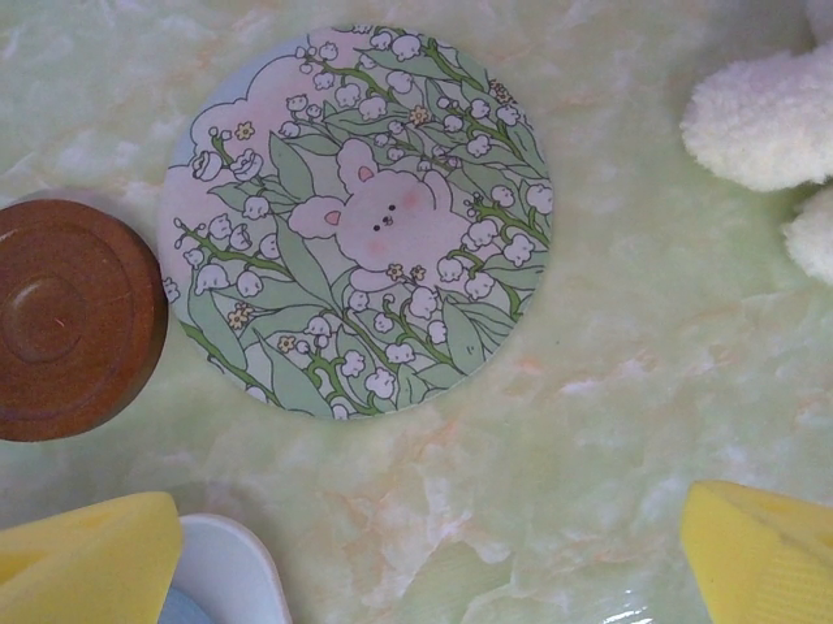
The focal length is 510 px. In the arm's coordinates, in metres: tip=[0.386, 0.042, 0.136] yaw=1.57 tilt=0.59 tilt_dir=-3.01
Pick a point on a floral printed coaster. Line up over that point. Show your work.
Floral printed coaster: at (357, 211)
Where the gripper would land: (455, 442)
Offset right in the picture ≈ -0.040 m
Offset up in the picture ≈ 0.101 m
Picture right, in the arm's axes = (cos(yaw), sin(yaw)) = (cos(1.57), sin(1.57)) = (0.001, 1.000)
Picture up, in the arm's axes = (-sin(yaw), cos(yaw)) = (-1.000, 0.001)
Move = offset right × picture right + offset up × picture up = -0.040 × (0.001, 1.000) + 0.101 × (-1.000, 0.001) = (-0.101, -0.040) m
Target = tip + move = (0.386, 0.042) + (-0.101, -0.040) = (0.285, 0.002) m
Length of the move = √((-0.101)² + (-0.040)²) = 0.109 m
Lined up before the move (within 0.02 m)? 0.109 ≥ 0.02, so no
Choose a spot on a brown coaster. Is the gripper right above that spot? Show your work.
Brown coaster: at (82, 293)
Where the gripper would land: (455, 442)
Offset right in the picture ≈ -0.164 m
Offset up in the picture ≈ 0.068 m
Picture right, in the arm's axes = (cos(yaw), sin(yaw)) = (cos(1.57), sin(1.57)) = (0.001, 1.000)
Picture up, in the arm's axes = (-sin(yaw), cos(yaw)) = (-1.000, 0.001)
Move = offset right × picture right + offset up × picture up = -0.164 × (0.001, 1.000) + 0.068 × (-1.000, 0.001) = (-0.068, -0.164) m
Target = tip + move = (0.386, 0.042) + (-0.068, -0.164) = (0.318, -0.122) m
Length of the move = √((-0.068)² + (-0.164)²) = 0.178 m
Lined up (within 0.02 m)? 0.178 ≥ 0.02, so no
